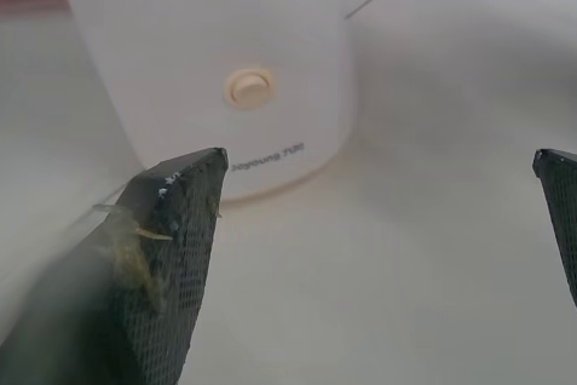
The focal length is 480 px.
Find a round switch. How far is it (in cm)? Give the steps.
Location: (249, 86)
Edges: (225, 89), (273, 89)
Apparent size = 273 − 225 = 48 px
True size ≈ 2.2 cm
Depth = focal length × true size ÷ apparent size = 480 × 2.2 ÷ 48 = 22.0 cm
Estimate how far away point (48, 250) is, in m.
0.25
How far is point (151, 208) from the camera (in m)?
0.07
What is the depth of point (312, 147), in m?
0.26
